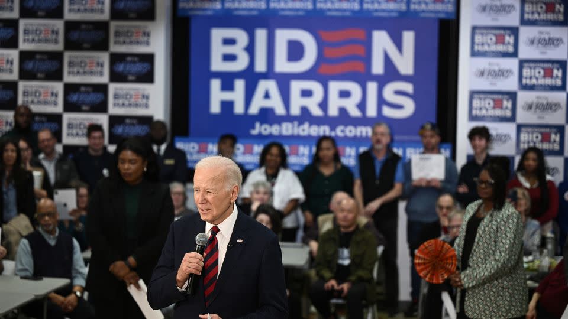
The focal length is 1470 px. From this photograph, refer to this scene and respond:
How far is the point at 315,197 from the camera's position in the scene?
13977mm

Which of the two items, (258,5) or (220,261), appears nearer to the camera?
(220,261)

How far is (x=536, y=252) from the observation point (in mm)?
11266

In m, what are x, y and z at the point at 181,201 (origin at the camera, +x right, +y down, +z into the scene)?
(-0.95, 0.38, 13.58)

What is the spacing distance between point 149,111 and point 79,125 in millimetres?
776

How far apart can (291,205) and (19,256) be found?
4.27m

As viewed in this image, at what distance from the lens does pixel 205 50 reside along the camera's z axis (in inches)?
630

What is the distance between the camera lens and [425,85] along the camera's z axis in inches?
619

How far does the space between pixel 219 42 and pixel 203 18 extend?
316 mm

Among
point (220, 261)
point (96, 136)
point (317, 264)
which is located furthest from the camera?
point (96, 136)

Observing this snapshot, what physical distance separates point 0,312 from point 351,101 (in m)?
9.20

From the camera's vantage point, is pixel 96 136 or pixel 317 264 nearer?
pixel 317 264

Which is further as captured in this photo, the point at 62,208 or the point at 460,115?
the point at 460,115

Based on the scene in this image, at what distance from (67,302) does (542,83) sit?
7.09 m

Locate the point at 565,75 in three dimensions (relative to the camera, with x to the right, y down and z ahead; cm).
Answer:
(294, -88, 1539)

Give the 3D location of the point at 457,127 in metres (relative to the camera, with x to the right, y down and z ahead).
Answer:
(1.83, -0.33, 15.56)

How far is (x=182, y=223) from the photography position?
5242 mm

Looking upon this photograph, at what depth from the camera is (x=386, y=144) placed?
14.2 m

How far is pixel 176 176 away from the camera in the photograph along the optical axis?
14711 mm

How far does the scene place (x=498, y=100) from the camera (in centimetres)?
1545

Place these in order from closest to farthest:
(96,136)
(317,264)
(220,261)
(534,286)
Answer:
1. (220,261)
2. (534,286)
3. (317,264)
4. (96,136)

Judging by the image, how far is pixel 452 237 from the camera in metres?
11.4

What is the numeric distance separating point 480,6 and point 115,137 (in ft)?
13.7
